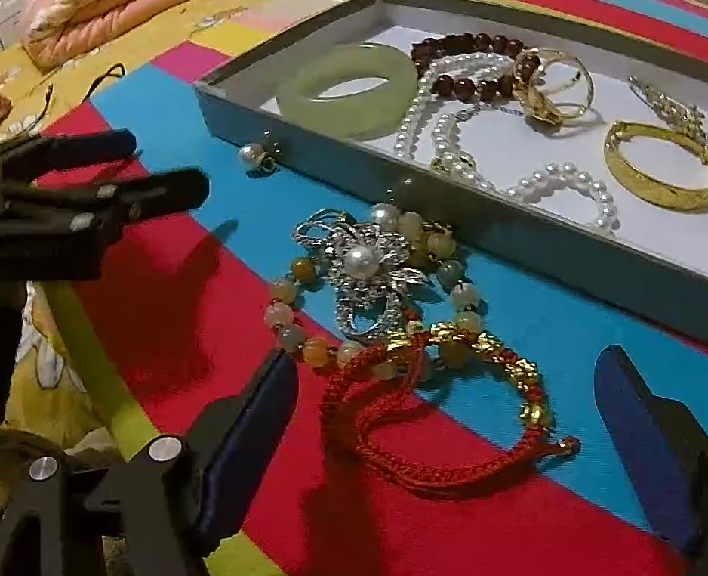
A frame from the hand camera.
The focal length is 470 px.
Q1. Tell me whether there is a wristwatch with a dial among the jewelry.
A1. No, there isn't one.

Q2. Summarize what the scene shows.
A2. Several pieces of jewelry are laid out on a colorful striped surface, including a red braided bracelet with gold-colored beads, a multicolored beaded bracelet and a silver-colored flower-like ornament with a pearl. Behind them, a shallow box holds a pale green bangle, strings of white pearls, dark red beads and gold-colored pieces. Black mechanical gripper fingers reach in from the edges, and yellow floral fabric is visible in the background.

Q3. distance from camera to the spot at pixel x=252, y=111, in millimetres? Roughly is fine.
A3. 210 millimetres

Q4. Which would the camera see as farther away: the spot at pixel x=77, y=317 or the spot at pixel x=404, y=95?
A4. the spot at pixel x=404, y=95

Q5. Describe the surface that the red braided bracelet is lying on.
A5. It is lying on a brightly colored surface with bold stripes, including red and blue.

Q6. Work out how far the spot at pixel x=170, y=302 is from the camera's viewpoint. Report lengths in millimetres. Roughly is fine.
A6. 182 millimetres

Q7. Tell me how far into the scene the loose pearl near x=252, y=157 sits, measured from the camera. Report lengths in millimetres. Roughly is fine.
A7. 217 millimetres

